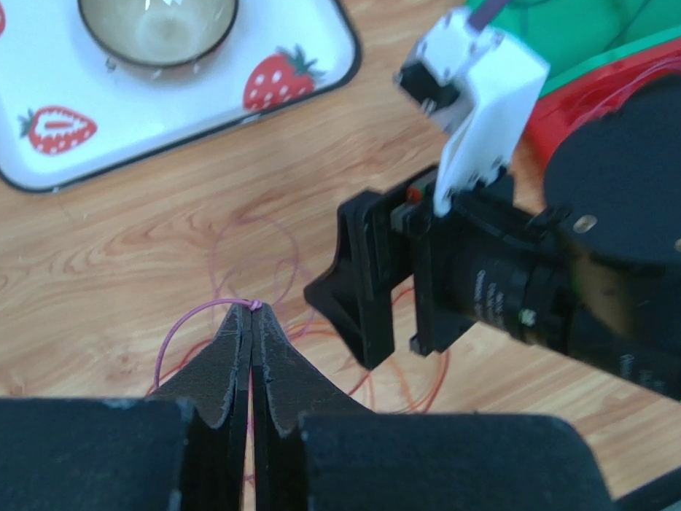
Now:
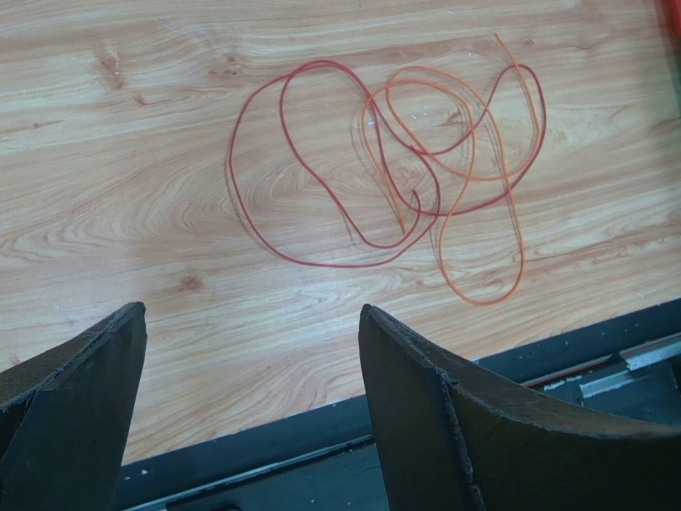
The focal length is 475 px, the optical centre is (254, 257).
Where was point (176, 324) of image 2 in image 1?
out of view
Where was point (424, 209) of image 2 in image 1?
hidden
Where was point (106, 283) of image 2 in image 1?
out of view
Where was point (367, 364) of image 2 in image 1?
on the gripper
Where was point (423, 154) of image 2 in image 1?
hidden
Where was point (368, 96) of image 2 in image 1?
hidden
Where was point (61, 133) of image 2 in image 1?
out of view
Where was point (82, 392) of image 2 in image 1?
on the gripper
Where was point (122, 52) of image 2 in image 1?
[27, 377]
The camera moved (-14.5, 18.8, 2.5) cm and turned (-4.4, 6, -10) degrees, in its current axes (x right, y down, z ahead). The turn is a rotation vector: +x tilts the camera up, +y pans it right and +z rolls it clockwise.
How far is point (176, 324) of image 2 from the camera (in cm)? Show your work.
Same point in image 1: out of view, so can't triangulate
Depth by eye: about 34.9 cm
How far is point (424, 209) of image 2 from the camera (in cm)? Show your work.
Same point in image 1: hidden, so can't triangulate
Depth by eye: about 39.4 cm
